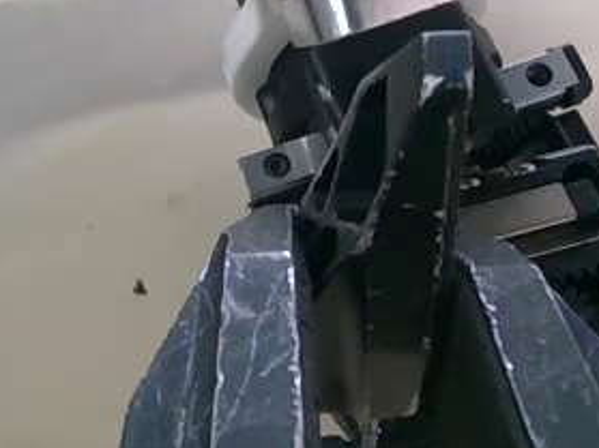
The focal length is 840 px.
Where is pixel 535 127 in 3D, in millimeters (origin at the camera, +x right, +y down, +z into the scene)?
(50, -20, 177)

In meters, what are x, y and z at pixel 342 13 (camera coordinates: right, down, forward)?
(0.006, -0.030, 0.120)

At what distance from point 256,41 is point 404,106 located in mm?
112

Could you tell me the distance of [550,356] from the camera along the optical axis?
0.07m

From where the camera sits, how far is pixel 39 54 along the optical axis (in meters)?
0.28

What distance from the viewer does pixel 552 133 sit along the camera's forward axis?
174mm

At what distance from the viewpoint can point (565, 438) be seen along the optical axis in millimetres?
64

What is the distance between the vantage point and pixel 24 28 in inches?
11.24

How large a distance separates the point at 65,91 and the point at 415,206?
0.21 meters

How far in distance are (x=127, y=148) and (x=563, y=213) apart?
0.481 ft

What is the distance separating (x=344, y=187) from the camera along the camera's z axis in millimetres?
84

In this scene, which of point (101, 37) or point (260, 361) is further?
point (101, 37)

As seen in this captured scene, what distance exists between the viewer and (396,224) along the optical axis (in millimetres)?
77

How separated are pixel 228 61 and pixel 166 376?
0.13m

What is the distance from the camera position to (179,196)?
0.762ft

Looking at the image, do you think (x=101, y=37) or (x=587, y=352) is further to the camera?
(x=101, y=37)

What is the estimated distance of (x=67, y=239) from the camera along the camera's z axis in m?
0.23

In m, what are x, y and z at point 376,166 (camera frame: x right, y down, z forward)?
(0.008, -0.006, 0.083)

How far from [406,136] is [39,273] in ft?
0.57

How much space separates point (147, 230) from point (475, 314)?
0.16 m
